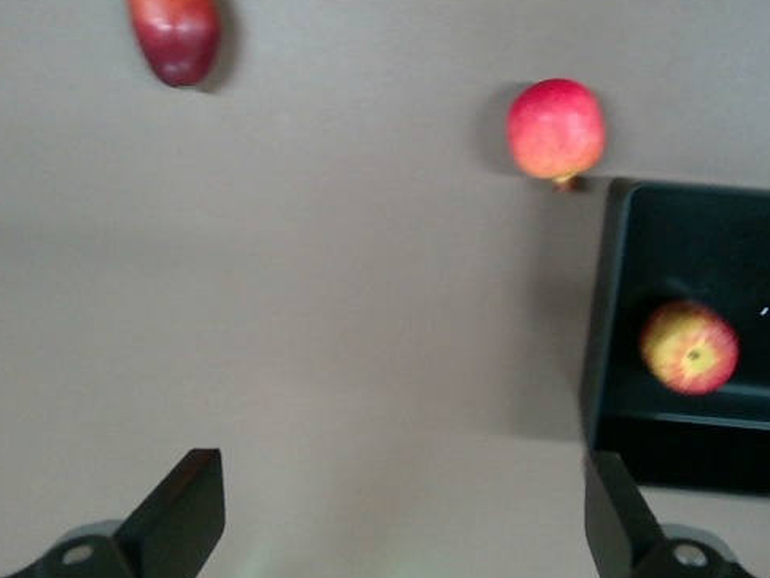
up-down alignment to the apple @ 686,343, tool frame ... 4.0 centimetres down
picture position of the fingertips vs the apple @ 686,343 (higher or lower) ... lower
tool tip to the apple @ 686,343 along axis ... 32.4 centimetres
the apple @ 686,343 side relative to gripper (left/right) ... right
